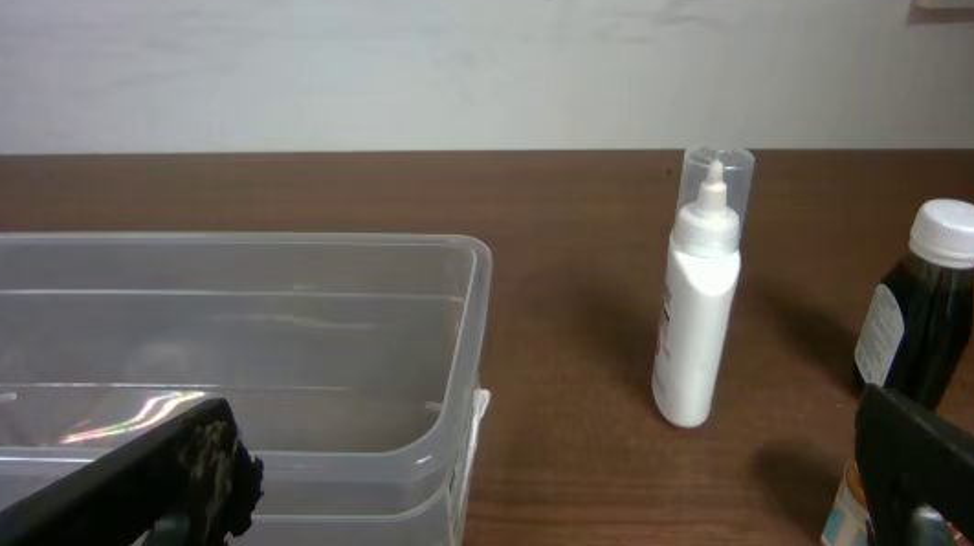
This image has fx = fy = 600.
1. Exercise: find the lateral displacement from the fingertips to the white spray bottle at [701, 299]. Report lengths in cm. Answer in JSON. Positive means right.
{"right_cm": 7.7}
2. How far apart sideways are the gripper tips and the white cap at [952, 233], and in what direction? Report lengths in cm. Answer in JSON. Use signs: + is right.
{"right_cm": 18.8}
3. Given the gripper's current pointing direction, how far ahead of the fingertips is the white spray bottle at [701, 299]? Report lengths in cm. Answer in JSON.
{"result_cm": 15.0}
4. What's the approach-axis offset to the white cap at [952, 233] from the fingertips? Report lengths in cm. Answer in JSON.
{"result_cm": 16.3}
